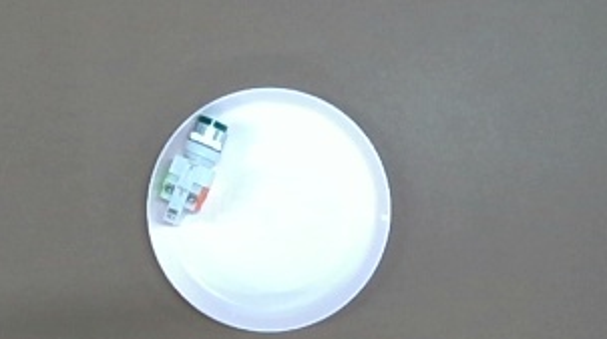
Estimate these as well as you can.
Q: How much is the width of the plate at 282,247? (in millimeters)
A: roughly 183 mm
